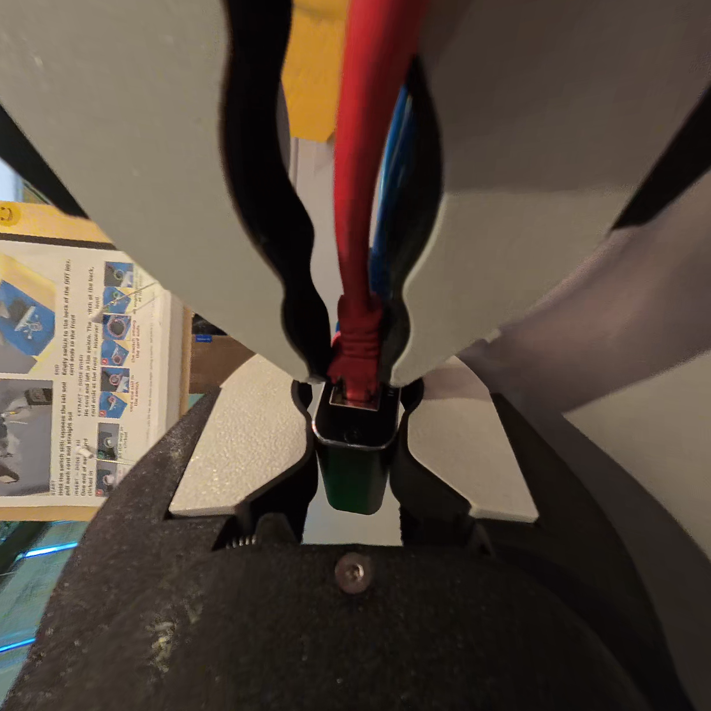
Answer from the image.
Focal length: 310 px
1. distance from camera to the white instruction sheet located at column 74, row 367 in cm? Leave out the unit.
34.1
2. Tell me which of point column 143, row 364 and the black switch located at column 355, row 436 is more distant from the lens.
point column 143, row 364
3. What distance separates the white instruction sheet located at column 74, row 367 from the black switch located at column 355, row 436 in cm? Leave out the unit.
40.2
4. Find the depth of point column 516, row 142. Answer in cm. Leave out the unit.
3.2
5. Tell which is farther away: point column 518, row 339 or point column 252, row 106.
point column 518, row 339
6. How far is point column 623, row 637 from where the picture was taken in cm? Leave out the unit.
4.6
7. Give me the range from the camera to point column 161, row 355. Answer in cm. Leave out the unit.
33.5
